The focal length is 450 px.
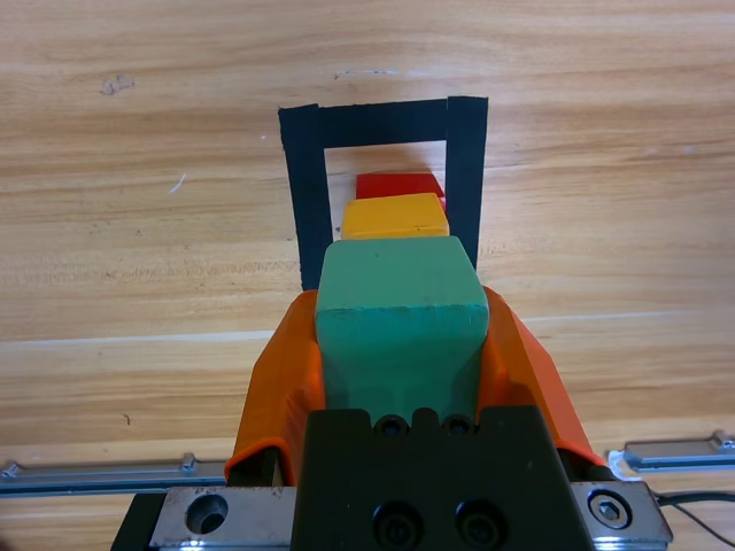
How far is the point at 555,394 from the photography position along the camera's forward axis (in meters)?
0.10

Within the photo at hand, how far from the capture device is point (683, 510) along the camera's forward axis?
0.37 m

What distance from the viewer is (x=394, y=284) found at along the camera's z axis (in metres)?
0.12

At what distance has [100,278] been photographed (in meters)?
0.27

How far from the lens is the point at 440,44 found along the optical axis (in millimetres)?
207

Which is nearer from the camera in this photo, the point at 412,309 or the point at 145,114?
the point at 412,309

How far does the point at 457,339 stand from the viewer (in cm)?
11.3

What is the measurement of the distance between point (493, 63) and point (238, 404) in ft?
0.85

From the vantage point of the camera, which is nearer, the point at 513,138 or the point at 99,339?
the point at 513,138

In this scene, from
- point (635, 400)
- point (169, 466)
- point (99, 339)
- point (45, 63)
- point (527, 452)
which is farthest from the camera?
point (169, 466)

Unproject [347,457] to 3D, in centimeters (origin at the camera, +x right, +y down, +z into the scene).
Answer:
(-0.3, 2.9, 7.3)

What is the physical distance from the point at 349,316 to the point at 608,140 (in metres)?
0.19

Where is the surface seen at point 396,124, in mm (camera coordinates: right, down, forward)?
(15, -77, 224)

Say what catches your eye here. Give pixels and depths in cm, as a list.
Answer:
- red cube (399, 185): 23.3 cm
- tape square (301, 185): 23.9 cm
- yellow cube (393, 217): 17.1 cm
- green cube (401, 311): 11.0 cm

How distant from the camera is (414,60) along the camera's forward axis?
21.1 cm

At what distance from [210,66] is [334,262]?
14.4cm

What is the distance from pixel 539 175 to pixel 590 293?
84 millimetres

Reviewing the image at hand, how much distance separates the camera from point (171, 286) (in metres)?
0.27
